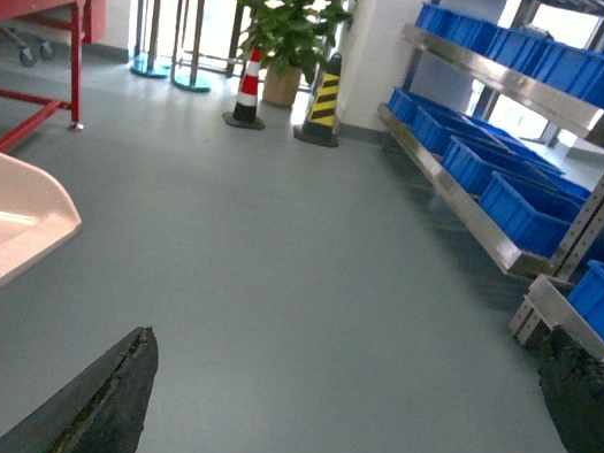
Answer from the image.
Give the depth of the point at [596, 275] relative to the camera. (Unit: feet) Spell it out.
Five feet
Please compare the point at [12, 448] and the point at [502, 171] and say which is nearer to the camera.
The point at [12, 448]
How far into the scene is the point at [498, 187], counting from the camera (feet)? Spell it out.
Seven feet
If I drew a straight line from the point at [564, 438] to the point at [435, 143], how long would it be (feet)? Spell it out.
Nine feet
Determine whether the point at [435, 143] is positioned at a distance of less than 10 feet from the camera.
Yes
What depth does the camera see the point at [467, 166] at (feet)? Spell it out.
Seven feet
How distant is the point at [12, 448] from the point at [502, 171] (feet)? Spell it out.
Eight feet
